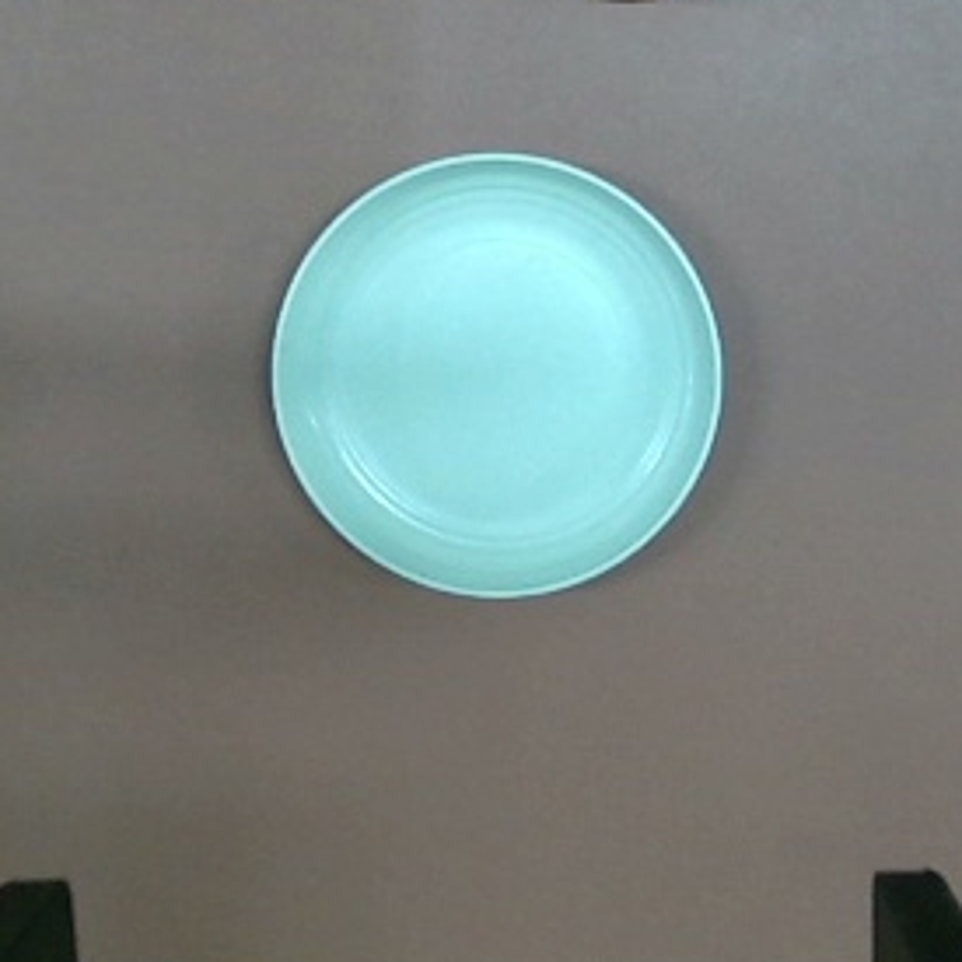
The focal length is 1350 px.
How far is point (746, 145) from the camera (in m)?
0.600
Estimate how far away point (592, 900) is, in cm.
66.3
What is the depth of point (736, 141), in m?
0.599
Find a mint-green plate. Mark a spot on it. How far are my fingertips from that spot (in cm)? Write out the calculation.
Where the fingertips would meet: at (487, 861), depth ~ 15.5 cm
Mint-green plate: at (498, 341), depth ~ 60.5 cm
Ahead = object depth - fingertip depth = 60.5 - 15.5 = 45.0 cm
Right of the fingertips ~ -2.3 cm
Down from the fingertips ~ -7.9 cm
Distance = sqrt(ahead**2 + right**2 + down**2) = sqrt(45.0**2 + (-2.3)**2 + (-7.9)**2) = 45.7 cm
